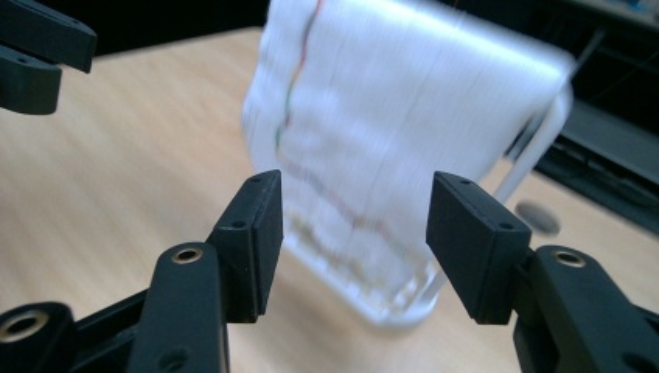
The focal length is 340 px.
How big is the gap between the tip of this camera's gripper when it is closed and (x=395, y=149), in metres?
0.076

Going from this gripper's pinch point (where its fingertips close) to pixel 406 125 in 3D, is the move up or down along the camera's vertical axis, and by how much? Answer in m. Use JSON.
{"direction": "up", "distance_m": 0.038}

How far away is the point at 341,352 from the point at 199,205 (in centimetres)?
17.3

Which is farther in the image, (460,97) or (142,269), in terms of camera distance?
(142,269)

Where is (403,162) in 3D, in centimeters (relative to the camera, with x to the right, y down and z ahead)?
(3.9, -1.3, 17.9)

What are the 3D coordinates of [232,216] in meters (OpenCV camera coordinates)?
(-0.022, 0.007, 0.078)

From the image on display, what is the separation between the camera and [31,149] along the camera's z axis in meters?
0.316

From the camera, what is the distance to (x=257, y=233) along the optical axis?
0.073 m

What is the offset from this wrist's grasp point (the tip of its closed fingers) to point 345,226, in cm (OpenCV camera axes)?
(0.2, 1.9, 10.2)

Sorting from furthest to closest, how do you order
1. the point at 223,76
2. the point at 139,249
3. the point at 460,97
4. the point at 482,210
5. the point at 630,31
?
1. the point at 630,31
2. the point at 223,76
3. the point at 139,249
4. the point at 460,97
5. the point at 482,210

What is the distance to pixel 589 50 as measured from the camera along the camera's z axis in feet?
4.066

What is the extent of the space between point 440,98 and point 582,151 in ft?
6.678

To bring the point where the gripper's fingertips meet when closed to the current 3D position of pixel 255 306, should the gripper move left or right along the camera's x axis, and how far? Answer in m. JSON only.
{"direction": "left", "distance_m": 0.026}

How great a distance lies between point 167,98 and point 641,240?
1.897 ft

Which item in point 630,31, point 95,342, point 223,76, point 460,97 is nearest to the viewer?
point 95,342

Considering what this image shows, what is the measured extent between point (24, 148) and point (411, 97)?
1.187 feet

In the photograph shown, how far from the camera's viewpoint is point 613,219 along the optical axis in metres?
0.396

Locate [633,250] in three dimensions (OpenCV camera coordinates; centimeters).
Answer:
(32.8, 7.0, 36.1)

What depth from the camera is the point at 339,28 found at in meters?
0.172

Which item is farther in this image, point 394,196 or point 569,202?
point 569,202

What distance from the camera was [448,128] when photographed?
162 millimetres

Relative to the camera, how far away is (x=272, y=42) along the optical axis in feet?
0.636

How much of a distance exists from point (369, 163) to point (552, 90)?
0.295 ft

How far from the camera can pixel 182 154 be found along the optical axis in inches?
13.67

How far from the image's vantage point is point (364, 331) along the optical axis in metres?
0.244

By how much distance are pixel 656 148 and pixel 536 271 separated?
1666mm

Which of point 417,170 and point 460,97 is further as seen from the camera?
point 417,170
